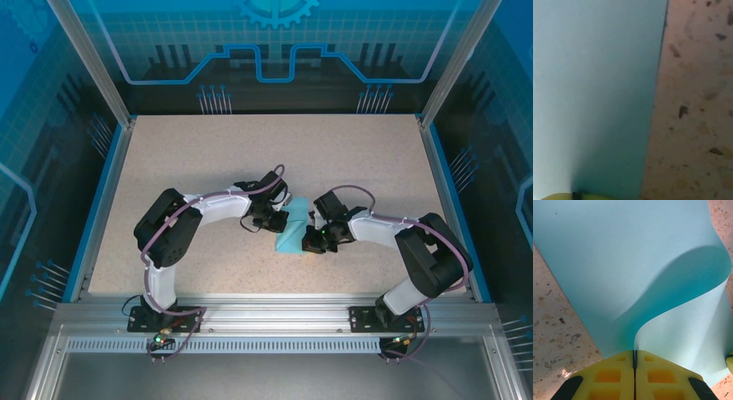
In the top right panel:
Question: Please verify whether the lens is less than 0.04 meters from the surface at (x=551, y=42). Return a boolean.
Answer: false

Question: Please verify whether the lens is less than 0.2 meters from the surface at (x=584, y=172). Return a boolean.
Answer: true

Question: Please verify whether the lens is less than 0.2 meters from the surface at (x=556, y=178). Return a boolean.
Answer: true

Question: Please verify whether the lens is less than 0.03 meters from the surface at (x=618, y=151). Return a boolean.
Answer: false

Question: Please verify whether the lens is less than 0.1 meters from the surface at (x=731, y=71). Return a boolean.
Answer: true

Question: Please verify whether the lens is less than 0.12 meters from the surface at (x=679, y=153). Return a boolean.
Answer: true

